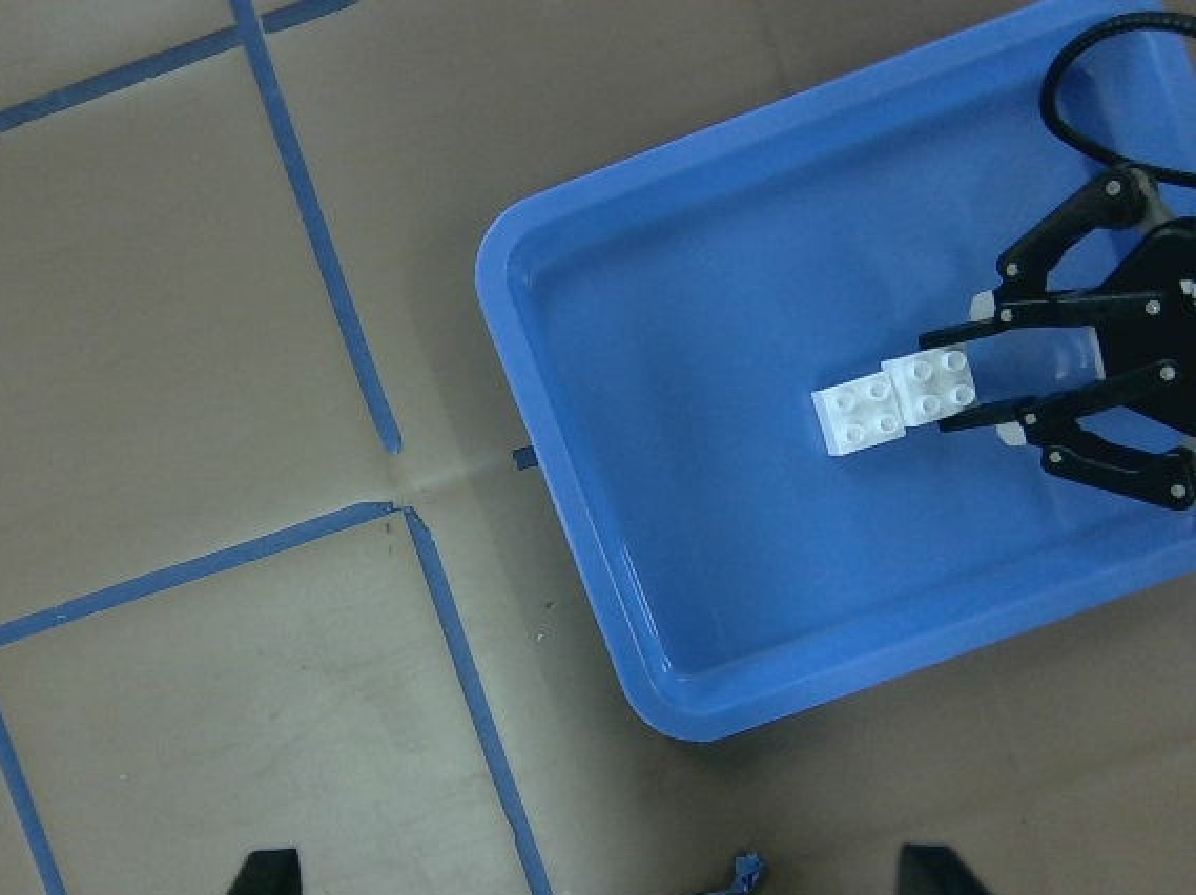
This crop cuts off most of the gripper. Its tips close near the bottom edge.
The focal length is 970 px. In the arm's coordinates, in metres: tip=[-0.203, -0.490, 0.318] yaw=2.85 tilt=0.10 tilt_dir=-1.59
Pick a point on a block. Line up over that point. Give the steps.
Block: pixel (856, 410)
Where the gripper would land: (577, 610)
Error right in the picture ≈ 0.132 m
Error up in the picture ≈ 0.094 m
Picture right, in the arm's axes = (cos(yaw), sin(yaw)) = (cos(2.85), sin(2.85)) = (-0.958, 0.287)
Picture up, in the arm's axes = (-sin(yaw), cos(yaw)) = (-0.287, -0.958)
Move = error right * picture right + error up * picture up = 0.132 * (-0.958, 0.287) + 0.094 * (-0.287, -0.958) = (-0.153, -0.052) m
New position = tip + move = (-0.203, -0.490) + (-0.153, -0.052) = (-0.356, -0.542) m
Distance to move = sqrt((-0.153)^2 + (-0.052)^2) = 0.162 m
Lined up already (within 0.02 m)? 0.162 >= 0.02, so no
